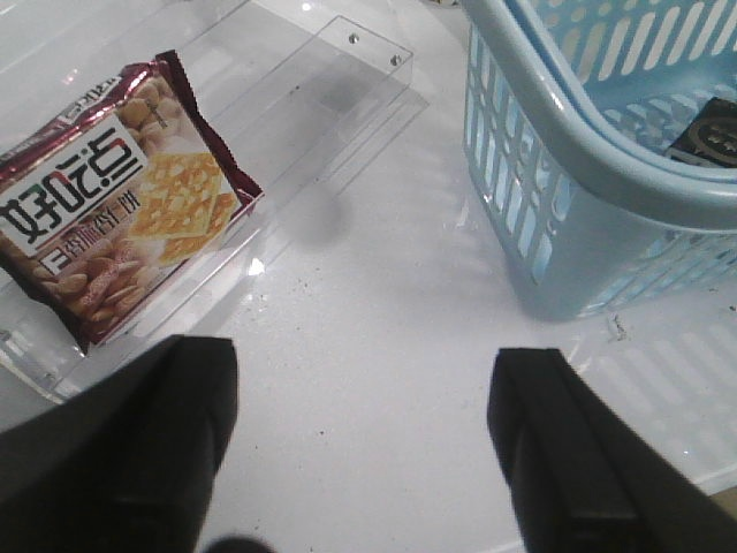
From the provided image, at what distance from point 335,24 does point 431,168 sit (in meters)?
0.185

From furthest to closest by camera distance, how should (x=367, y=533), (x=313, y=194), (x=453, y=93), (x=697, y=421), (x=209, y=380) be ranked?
(x=453, y=93)
(x=313, y=194)
(x=697, y=421)
(x=367, y=533)
(x=209, y=380)

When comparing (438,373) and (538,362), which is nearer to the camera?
(538,362)

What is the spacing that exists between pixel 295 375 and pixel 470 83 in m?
0.214

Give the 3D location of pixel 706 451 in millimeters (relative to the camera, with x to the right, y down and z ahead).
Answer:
(191, 113, 322)

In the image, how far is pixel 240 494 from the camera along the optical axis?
0.316 meters

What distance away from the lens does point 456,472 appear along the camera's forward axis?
1.048 ft

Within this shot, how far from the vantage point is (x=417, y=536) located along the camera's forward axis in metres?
0.303

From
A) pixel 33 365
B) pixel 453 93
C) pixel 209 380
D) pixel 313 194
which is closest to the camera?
pixel 209 380

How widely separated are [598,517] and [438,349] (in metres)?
0.289

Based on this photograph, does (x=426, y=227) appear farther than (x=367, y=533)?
Yes

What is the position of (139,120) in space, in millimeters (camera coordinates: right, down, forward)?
(-125, -71, 308)

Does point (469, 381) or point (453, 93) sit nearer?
point (469, 381)

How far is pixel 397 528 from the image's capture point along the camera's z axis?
1.003 ft

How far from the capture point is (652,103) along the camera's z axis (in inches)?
17.78

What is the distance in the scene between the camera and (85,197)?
0.300 m

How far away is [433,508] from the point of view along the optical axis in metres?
0.310

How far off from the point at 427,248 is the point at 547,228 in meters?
0.109

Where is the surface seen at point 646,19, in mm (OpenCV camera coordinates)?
(195, -163, 400)

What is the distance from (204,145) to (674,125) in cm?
35.0

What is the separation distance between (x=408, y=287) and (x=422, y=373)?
0.198 feet

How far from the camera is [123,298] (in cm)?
34.1

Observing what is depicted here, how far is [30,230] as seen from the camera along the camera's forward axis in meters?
0.285
